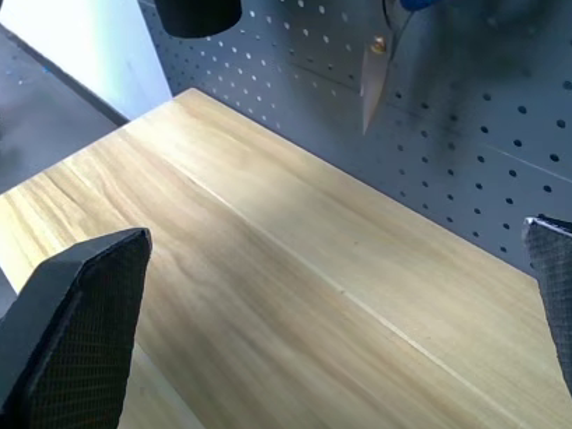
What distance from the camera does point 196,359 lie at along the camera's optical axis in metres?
0.417

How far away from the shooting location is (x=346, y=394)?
0.373 meters

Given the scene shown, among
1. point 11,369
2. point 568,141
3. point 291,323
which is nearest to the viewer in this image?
point 11,369

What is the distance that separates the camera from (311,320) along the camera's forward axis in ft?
1.387

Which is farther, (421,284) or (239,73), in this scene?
(239,73)

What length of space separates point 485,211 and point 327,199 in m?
0.148

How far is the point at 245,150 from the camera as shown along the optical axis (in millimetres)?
596

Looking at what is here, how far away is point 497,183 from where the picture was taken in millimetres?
414

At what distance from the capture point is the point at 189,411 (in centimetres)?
38.7

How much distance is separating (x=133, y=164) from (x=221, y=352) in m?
0.282

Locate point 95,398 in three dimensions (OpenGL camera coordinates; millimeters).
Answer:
(-26, -25, -76)

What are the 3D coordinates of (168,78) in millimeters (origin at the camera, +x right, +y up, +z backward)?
(-171, 197, -801)

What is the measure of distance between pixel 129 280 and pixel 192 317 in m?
0.363

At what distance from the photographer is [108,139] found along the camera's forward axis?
0.664m

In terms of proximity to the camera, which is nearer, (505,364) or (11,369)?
(11,369)

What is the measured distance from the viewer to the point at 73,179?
61.3cm

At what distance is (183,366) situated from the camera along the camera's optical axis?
414 millimetres

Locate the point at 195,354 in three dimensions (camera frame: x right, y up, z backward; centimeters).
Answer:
(-6.9, -10.5, -42.0)

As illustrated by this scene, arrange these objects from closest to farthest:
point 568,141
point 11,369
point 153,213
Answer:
point 11,369 → point 568,141 → point 153,213

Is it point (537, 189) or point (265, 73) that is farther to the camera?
point (265, 73)

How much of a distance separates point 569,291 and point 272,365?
331 millimetres

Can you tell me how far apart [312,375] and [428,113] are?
214mm

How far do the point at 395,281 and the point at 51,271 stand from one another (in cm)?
37.7
